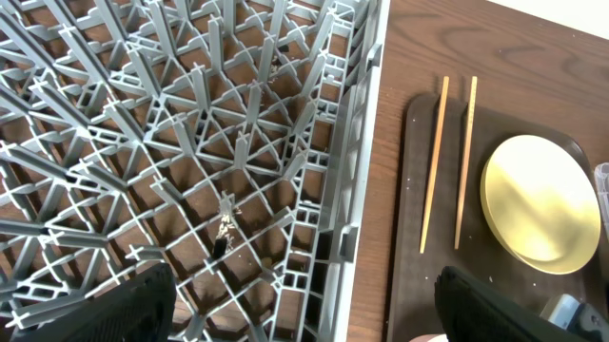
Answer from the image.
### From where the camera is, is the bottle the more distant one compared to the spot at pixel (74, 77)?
I don't see the bottle anywhere in the frame.

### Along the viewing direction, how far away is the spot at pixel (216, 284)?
Approx. 12.0 in.

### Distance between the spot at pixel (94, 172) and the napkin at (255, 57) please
I can't answer that: there isn't a napkin in the photo.

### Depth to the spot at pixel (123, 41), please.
Approx. 13.1 in.

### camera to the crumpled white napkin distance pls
I can't see the crumpled white napkin here.

